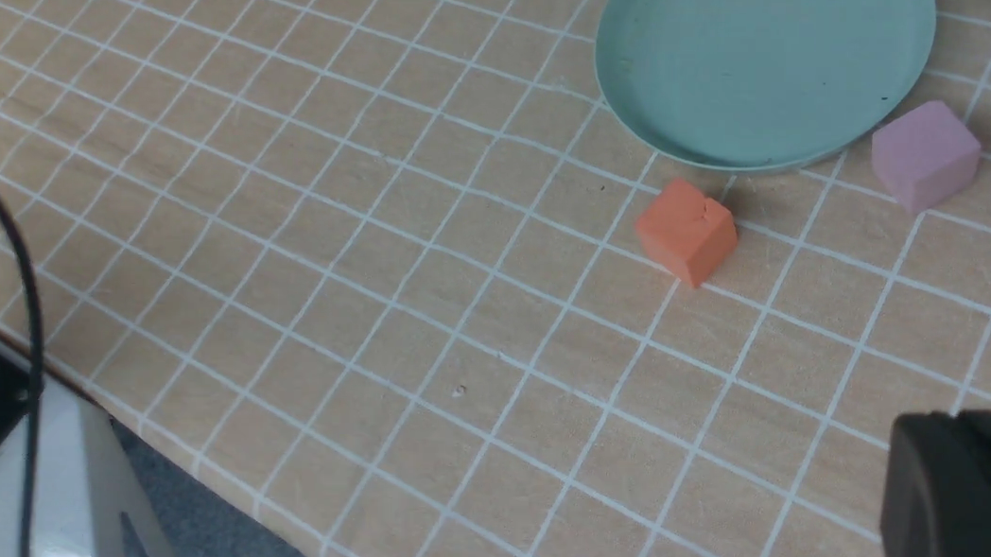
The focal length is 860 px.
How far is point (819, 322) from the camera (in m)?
0.420
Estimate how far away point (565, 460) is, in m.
0.421
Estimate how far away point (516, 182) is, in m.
0.500
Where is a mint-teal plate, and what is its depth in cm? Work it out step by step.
Position in the image: (767, 26)
Edges: (597, 43), (931, 43)
Span in pixels = 931 − 597 = 334 px
Physical span ≈ 18.6 cm
Distance from the camera = focal length × physical span / span in pixels = 860 × 18.6 / 334 = 47.9 cm
